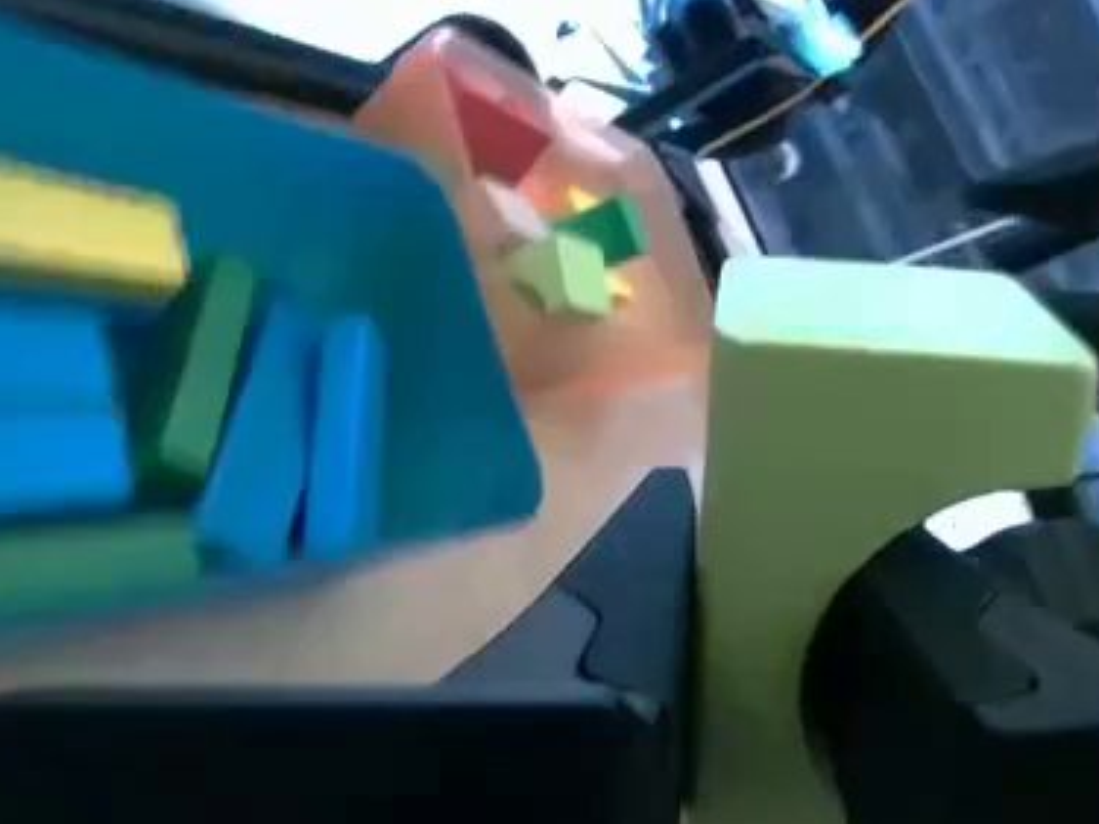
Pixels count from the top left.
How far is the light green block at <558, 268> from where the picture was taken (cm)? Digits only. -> 33.8
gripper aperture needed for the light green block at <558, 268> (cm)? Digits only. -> 3.6
